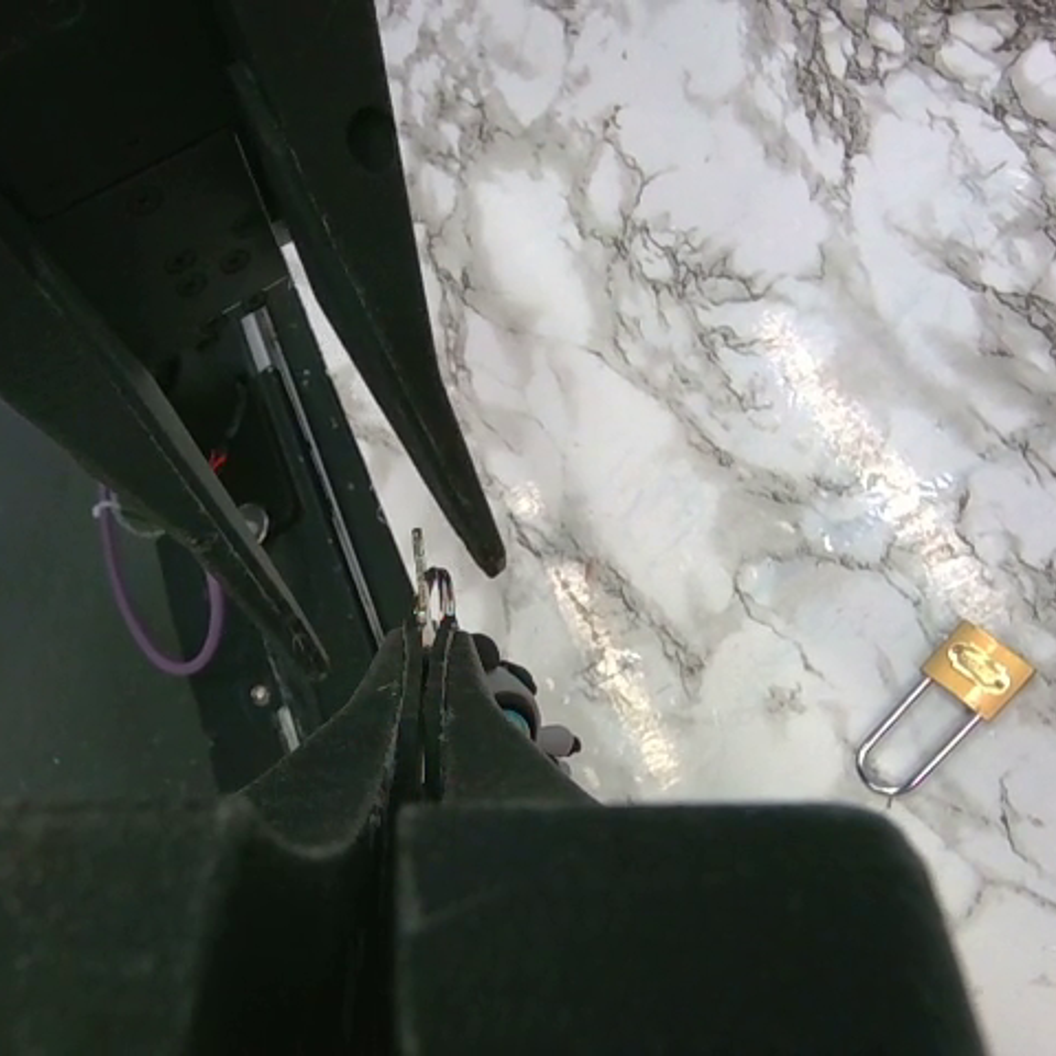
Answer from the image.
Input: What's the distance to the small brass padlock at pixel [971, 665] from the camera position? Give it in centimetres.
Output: approx. 32.1 cm
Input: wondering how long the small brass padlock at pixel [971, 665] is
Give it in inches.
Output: approx. 2.9 in
